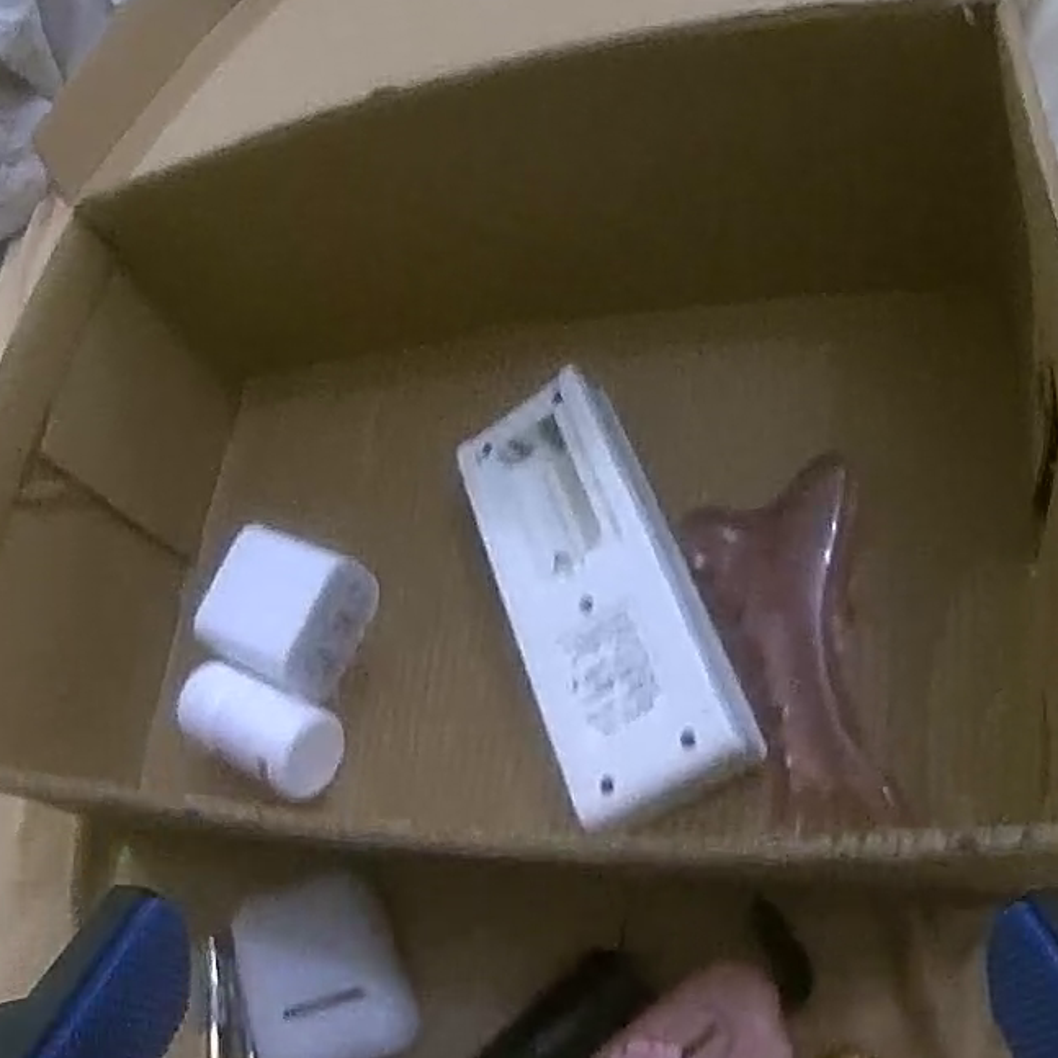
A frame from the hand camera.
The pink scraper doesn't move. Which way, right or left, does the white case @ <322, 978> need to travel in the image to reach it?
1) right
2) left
1)
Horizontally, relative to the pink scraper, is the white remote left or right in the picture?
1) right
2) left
2)
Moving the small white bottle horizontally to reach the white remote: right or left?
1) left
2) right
2)
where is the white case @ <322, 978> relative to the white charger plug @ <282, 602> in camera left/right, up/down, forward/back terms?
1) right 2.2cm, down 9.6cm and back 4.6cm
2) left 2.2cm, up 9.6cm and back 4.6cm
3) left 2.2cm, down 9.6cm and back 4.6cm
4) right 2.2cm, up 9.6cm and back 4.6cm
1)
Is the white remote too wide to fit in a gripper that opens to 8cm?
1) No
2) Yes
1)
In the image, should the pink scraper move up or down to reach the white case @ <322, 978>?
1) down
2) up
1)
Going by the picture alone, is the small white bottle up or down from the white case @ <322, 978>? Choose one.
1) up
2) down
1)
